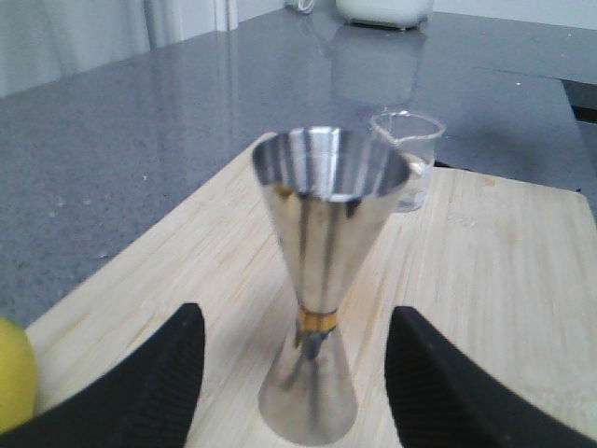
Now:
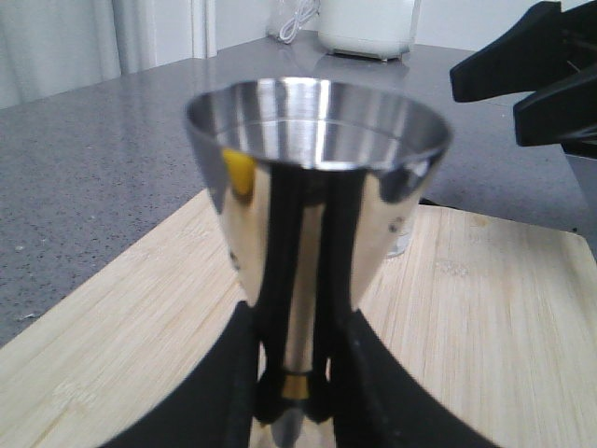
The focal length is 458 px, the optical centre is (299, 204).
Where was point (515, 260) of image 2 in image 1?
[519, 214]
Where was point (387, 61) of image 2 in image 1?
[405, 30]
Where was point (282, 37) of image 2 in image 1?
[300, 8]
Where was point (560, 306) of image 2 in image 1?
[556, 251]
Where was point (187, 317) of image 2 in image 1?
[238, 256]
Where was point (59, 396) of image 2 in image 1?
[145, 310]
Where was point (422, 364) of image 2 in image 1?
[435, 293]
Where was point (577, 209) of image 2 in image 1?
[582, 173]
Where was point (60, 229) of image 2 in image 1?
[118, 187]
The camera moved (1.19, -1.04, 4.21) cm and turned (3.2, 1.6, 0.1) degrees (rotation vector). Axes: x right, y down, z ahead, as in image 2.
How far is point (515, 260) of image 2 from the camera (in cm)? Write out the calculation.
Match in image 1: (519, 214)
Lens distortion: small
Without the rotation = (519, 214) rotated by (-3.2, -1.6, -0.1) degrees = (504, 239)
Disparity in y = 239 - 260 = -21 px
Pixels from centre = 239 - 204 = 35 px
Depth = (focal length * move down - pixels from centre * move ahead) / disparity = (458 * (-1.04) - 35 * 4.21) / (-21) = (-476.32 - 147.35) / (-21) = -623.67 / (-21) = 29.7 cm
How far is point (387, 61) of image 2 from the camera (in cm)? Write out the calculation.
Match in image 1: (405, 30)
Lens distortion: small
Without the rotation = (405, 30) rotated by (-3.2, -1.6, -0.1) degrees = (389, 59)
Disparity in x = 389 - 387 = 2 px, too small to triangulate
Depth by eye ~ 100.0 cm
